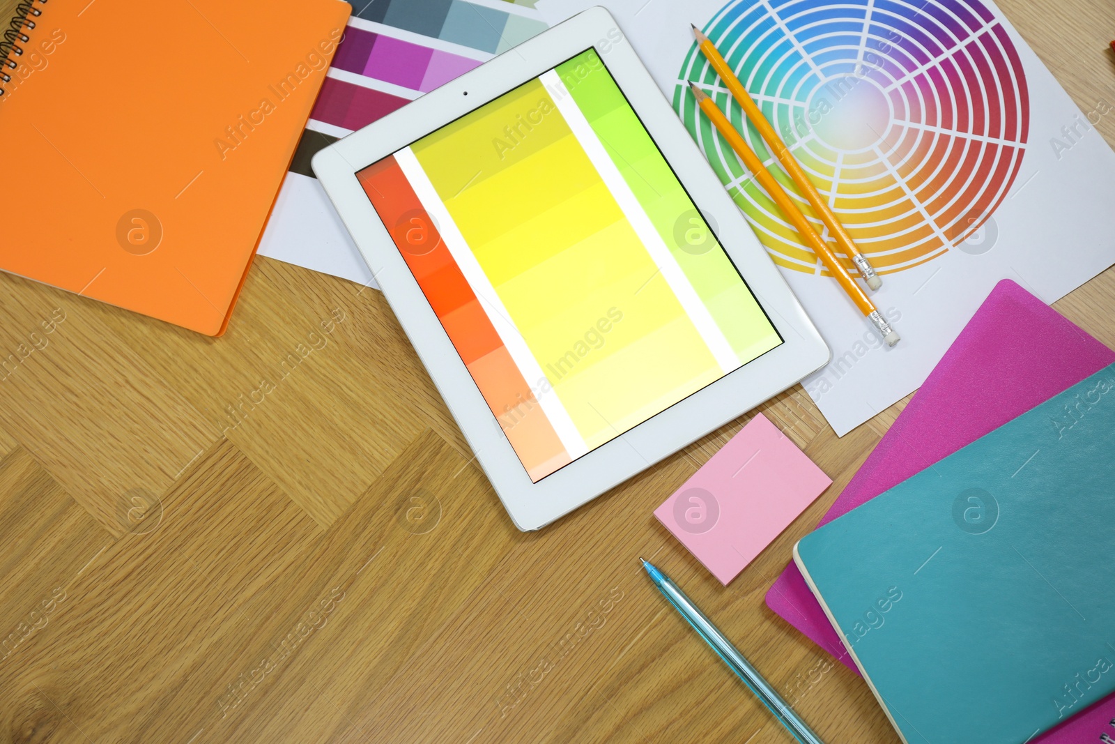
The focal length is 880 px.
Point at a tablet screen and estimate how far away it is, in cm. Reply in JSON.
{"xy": [568, 263], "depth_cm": 47.1}
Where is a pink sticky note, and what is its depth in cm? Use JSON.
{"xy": [741, 498], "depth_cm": 46.9}
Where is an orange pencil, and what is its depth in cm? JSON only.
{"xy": [786, 160], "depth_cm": 49.5}
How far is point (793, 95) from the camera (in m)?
0.510
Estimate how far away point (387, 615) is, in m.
0.469
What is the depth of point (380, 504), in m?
0.478
